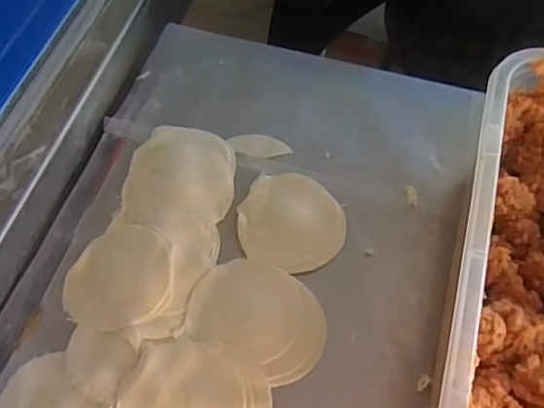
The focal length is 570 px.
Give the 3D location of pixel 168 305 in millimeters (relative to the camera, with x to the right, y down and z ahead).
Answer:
(-80, 78, 440)

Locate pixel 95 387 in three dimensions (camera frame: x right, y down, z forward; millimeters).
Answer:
(-125, 131, 406)

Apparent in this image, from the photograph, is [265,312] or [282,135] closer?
[265,312]

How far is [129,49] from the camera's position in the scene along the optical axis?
58.9 centimetres

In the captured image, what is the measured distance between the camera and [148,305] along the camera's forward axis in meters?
0.436

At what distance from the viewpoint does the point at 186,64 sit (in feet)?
1.964

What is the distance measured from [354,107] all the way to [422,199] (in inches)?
4.70

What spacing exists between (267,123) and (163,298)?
0.207 meters

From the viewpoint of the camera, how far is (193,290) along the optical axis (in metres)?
0.450

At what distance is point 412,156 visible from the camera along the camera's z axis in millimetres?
538

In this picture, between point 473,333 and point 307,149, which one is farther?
point 307,149

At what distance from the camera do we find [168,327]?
43.2 centimetres

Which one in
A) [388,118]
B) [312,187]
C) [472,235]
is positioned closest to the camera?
[472,235]

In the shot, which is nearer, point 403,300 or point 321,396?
point 321,396

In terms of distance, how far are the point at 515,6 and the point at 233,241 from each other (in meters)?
0.593

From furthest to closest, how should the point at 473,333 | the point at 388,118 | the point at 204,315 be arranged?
the point at 388,118, the point at 204,315, the point at 473,333

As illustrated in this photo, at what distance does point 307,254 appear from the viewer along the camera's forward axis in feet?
1.558

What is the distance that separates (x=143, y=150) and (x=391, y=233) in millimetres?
232

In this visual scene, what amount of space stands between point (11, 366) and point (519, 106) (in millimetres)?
437

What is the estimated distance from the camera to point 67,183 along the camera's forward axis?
1.687ft

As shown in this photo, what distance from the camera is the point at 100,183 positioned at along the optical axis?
0.517 meters

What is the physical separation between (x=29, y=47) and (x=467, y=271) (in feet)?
1.437

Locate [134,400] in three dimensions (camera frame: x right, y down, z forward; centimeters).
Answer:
(-9.7, 13.8, 40.2)
